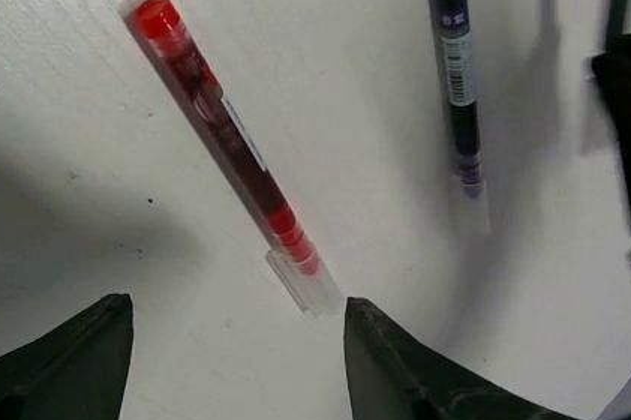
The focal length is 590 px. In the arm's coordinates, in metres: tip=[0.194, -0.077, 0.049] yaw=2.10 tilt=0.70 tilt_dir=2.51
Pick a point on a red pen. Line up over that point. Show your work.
Red pen: at (296, 260)
Where the gripper would land: (160, 239)
Offset right in the picture ≈ 0.047 m
Offset up in the picture ≈ -0.025 m
Picture right, in the arm's axes = (cos(yaw), sin(yaw)) = (cos(2.10), sin(2.10)) = (-0.505, 0.863)
Picture up, in the arm's axes = (-sin(yaw), cos(yaw)) = (-0.863, -0.505)
Move = offset right × picture right + offset up × picture up = 0.047 × (-0.505, 0.863) + (-0.025) × (-0.863, -0.505) = (-0.002, 0.053) m
New position = tip + move = (0.194, -0.077) + (-0.002, 0.053) = (0.192, -0.024) m
Length of the move = √((-0.002)² + 0.053²) = 0.053 m
Lined up before the move (within 0.02 m)? 0.053 ≥ 0.02, so no
